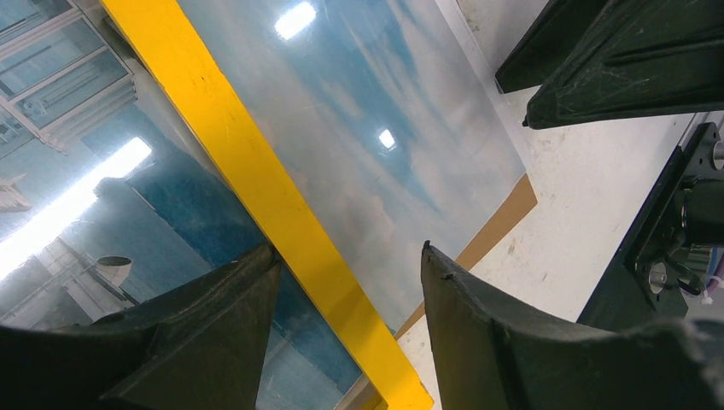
Query: What's the front-to-back distance from the spot at pixel 465,391 to the spot at pixel 592,58, relative to the camera?
Result: 2.7 inches.
Query: Which is more close to camera, the spot at pixel 626,303 or the spot at pixel 417,82?
Result: The spot at pixel 417,82 is nearer.
Query: How far away from the viewer does the spot at pixel 467,370 sit?
Result: It's roughly 3.2 inches from the lens.
